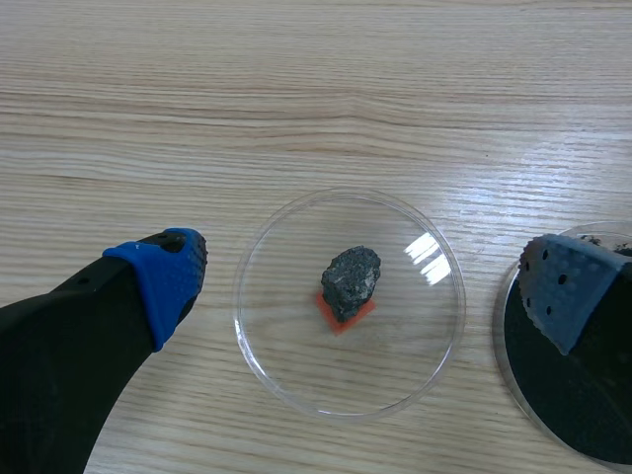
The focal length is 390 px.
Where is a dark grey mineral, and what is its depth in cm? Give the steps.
Position in the image: (351, 282)
Endpoints: (328, 304), (376, 251)
Apparent size = √((376 − 328)² + (304 − 251)²) = 72 px
True size ≈ 2.8 cm
Depth = focal length × true size ÷ apparent size = 390 × 2.8 ÷ 72 = 15.2 cm
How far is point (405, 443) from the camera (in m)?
0.150
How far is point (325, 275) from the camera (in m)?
0.149
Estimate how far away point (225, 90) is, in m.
0.198
